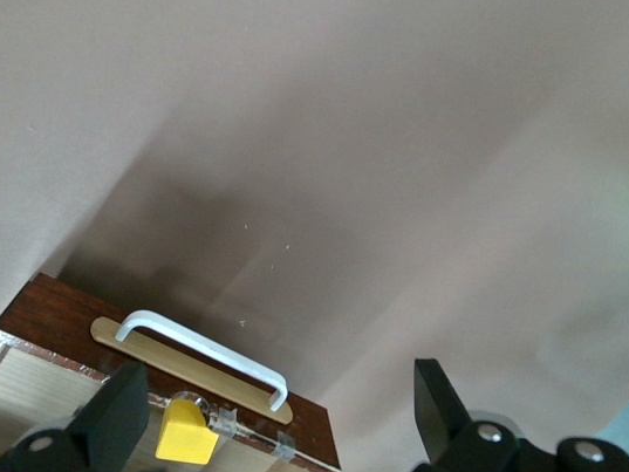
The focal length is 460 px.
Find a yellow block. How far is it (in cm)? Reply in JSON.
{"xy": [187, 440], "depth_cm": 40.5}
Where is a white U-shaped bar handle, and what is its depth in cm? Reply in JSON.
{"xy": [147, 319], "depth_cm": 37.5}
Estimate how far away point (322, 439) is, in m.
0.448
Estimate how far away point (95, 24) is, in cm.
40.9
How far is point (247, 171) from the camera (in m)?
0.486
